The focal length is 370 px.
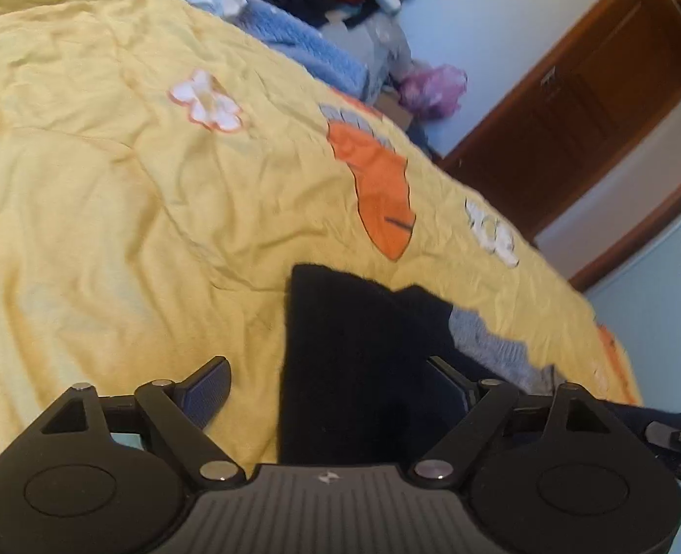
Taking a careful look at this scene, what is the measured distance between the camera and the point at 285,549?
4.2 cm

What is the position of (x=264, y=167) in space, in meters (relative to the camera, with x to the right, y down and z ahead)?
(-0.049, -0.071, 0.229)

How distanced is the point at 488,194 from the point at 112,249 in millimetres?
2396

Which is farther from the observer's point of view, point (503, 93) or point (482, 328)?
point (503, 93)

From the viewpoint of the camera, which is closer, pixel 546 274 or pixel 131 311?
pixel 131 311

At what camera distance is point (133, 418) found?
8.2 cm

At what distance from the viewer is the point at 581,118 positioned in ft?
5.693

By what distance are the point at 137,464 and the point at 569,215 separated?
2.687 meters

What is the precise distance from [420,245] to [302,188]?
4.33 inches

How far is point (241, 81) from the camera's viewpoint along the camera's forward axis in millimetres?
269

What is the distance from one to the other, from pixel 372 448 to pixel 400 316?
85 mm

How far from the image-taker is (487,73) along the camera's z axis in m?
1.725

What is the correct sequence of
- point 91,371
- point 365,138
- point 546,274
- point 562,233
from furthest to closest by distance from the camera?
1. point 562,233
2. point 546,274
3. point 365,138
4. point 91,371

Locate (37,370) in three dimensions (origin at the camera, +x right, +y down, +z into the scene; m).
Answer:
(-0.109, 0.034, 0.096)

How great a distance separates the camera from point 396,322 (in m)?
0.216

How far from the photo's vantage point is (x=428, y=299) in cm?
25.6

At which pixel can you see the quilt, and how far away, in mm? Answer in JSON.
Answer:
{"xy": [111, 192], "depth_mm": 151}

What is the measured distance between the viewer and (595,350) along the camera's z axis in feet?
1.524
